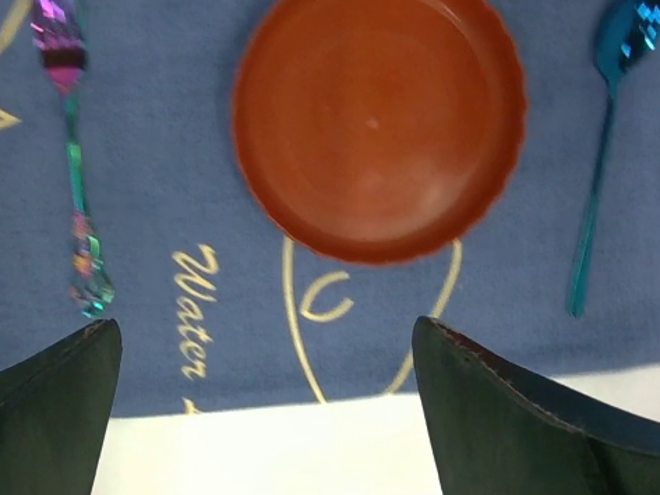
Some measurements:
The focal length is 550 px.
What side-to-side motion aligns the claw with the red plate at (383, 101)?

right 71mm

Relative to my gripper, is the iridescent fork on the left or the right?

left

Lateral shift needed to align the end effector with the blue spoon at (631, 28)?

right 220mm

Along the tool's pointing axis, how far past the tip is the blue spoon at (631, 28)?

238mm

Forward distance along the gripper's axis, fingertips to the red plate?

207mm

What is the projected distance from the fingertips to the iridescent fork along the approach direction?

218mm

